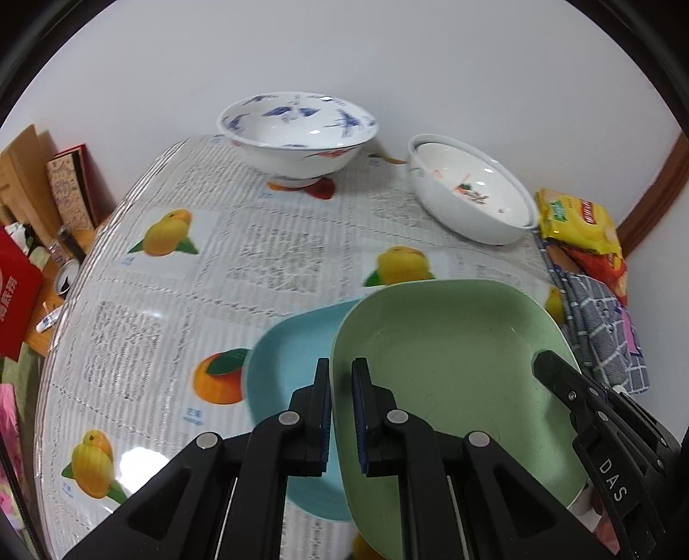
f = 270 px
Query: Is the spot at pixel (540, 151) more remote from the camera than the spot at pixel (337, 318)?
Result: Yep.
Query: Is the spot at pixel (283, 147) more remote from the camera than the spot at pixel (517, 432)?
Result: Yep.
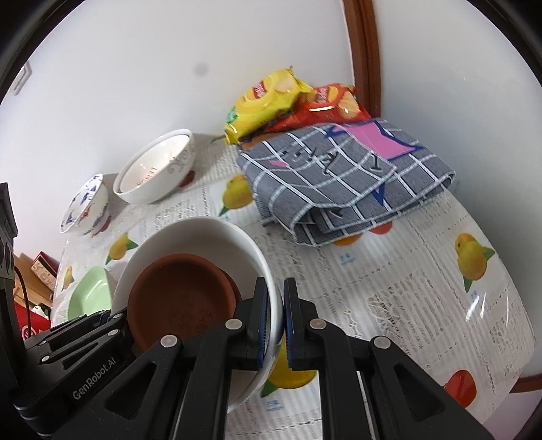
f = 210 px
Query: Is the spot at pixel (222, 114) more remote from the camera than the spot at pixel (307, 113)?
Result: Yep.
Query: Is the spot at pixel (409, 297) more remote from the camera than the spot at pixel (297, 109)?
Result: Nope.
